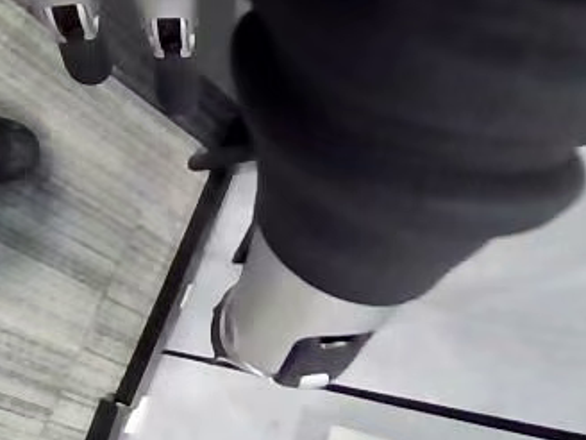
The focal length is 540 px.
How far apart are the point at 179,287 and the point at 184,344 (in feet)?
0.27

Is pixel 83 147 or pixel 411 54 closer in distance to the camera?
pixel 411 54

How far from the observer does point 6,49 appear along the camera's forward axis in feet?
1.85

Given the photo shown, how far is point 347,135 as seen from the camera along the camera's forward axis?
0.06 m

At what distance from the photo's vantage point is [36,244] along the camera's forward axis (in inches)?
22.93

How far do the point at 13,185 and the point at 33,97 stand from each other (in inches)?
4.08

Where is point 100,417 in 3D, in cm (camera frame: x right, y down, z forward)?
(-22.2, 22.7, 62.5)

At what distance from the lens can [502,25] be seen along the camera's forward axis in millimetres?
47

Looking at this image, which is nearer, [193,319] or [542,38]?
[542,38]

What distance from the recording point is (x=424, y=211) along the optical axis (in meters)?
0.07

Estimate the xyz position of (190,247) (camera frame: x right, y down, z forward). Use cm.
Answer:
(-13.6, 3.7, 70.5)

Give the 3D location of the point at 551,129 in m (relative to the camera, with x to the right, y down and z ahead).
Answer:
(0.026, -0.009, 0.057)

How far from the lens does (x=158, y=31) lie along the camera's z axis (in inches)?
5.60

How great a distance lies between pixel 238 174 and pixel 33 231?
271 mm

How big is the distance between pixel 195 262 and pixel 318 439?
0.961 ft

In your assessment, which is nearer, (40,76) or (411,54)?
(411,54)

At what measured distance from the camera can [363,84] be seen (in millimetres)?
55

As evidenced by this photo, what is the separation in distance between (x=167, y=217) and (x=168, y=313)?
0.13 m

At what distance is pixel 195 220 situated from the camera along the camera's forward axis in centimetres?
72.6

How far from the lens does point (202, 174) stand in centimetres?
74.9

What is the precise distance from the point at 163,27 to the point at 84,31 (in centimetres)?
2.1
